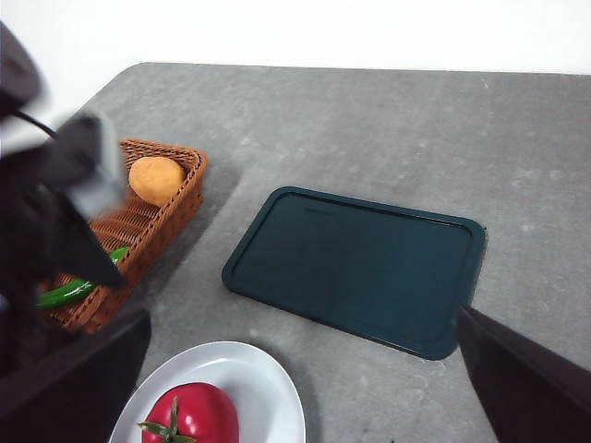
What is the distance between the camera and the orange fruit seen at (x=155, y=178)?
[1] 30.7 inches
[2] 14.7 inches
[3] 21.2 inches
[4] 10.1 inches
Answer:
[3]
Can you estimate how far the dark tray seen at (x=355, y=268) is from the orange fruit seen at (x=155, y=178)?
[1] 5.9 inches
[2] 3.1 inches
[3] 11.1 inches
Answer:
[3]
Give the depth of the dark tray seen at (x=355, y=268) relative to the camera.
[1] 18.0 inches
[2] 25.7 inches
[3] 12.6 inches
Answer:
[1]
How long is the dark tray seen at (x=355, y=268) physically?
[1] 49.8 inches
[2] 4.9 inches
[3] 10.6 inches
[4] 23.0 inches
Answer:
[3]
